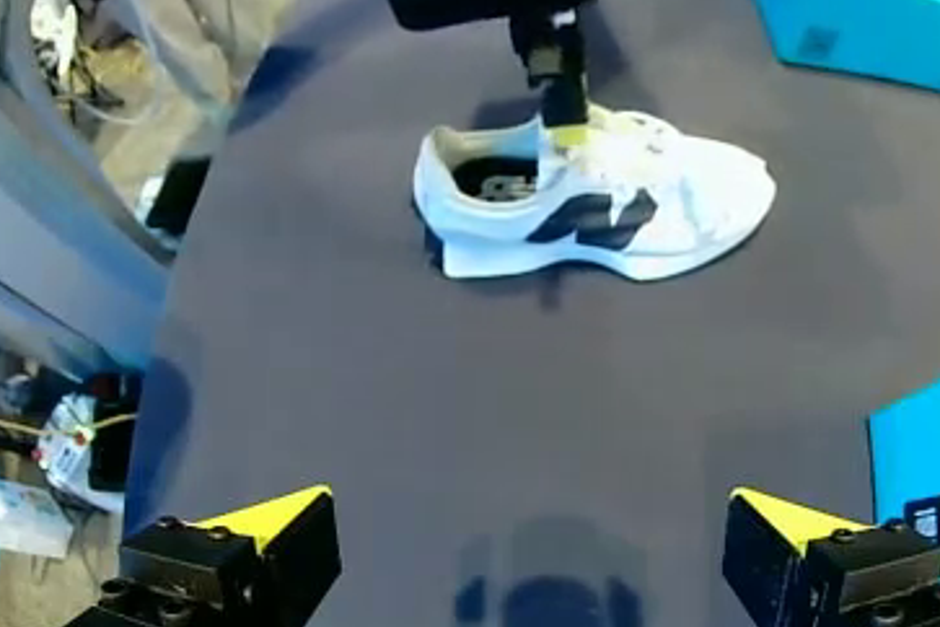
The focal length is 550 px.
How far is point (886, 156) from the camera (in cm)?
48.6
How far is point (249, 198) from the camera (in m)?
0.500
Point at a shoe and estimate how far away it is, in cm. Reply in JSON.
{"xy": [648, 200], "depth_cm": 39.2}
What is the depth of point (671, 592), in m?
0.339
